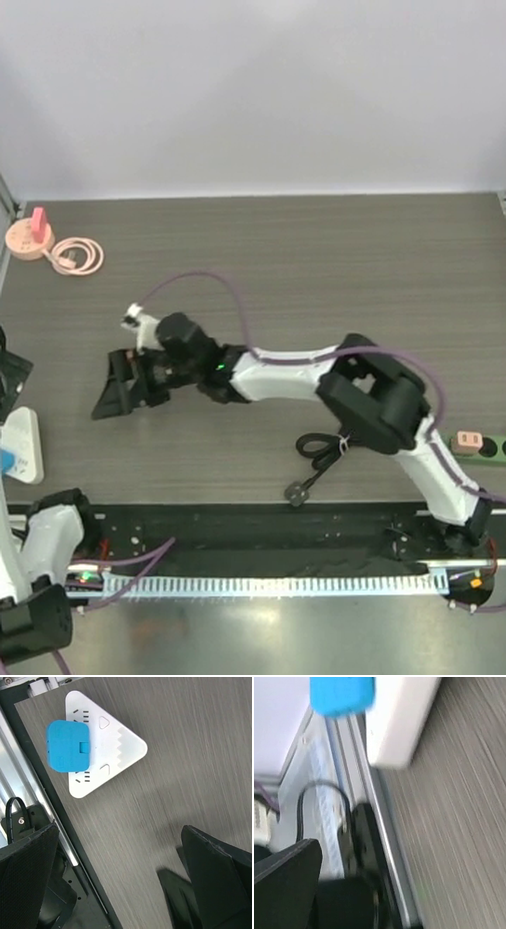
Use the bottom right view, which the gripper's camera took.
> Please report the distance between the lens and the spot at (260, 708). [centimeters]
about 53.1 cm
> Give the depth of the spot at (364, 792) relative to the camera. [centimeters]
about 38.1 cm
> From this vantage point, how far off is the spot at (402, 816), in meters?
about 0.319 m
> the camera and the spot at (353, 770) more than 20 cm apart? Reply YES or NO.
YES
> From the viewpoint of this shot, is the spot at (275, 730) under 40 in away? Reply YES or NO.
YES
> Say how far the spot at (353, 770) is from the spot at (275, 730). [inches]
about 8.8 in
